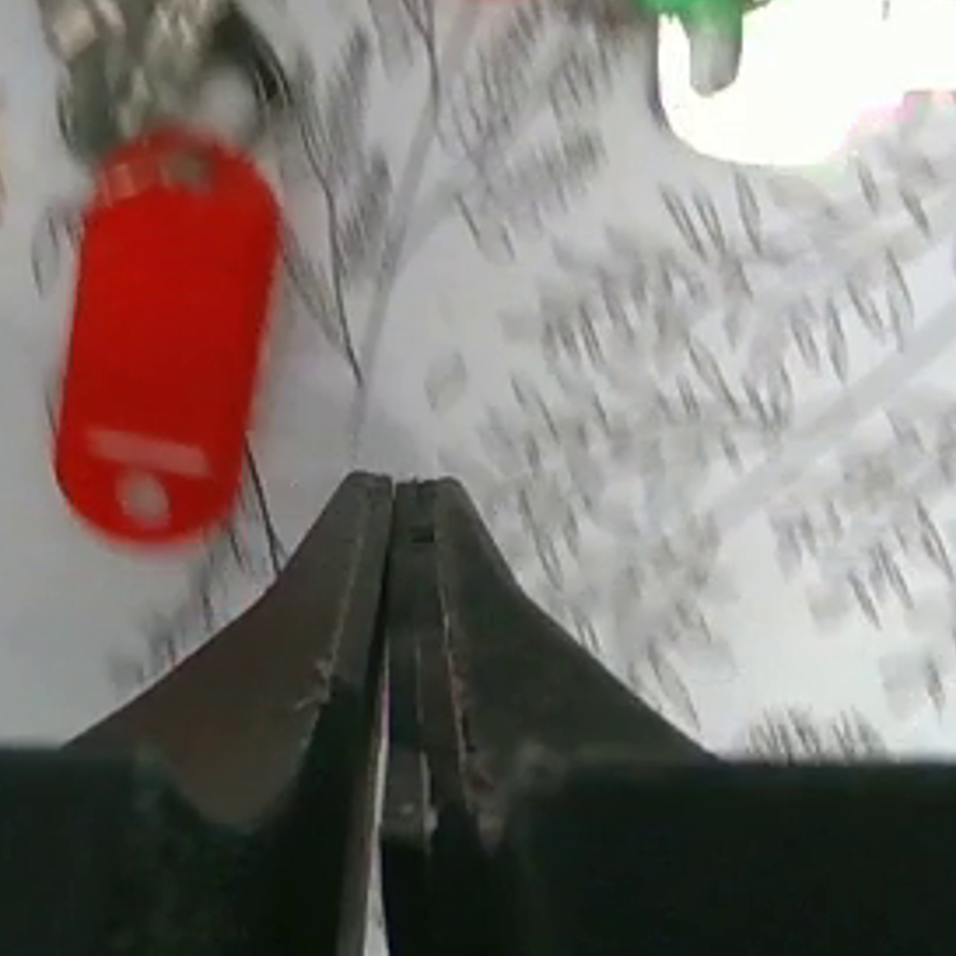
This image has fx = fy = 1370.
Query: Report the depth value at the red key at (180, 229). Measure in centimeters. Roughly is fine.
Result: 15 cm.
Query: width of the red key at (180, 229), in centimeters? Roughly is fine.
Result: 2 cm.
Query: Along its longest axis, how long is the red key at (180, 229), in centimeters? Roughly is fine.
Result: 5 cm.
